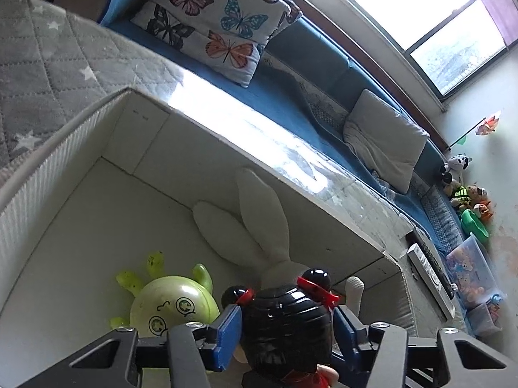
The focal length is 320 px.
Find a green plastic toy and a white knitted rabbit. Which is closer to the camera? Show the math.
Green plastic toy: at (169, 301), depth ≈ 13.5 cm
White knitted rabbit: at (256, 244), depth ≈ 22.5 cm
Compare the depths: 13.5 < 22.5
Closer: green plastic toy
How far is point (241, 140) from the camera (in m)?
0.352
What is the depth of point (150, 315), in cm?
13.0
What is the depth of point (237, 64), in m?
1.174
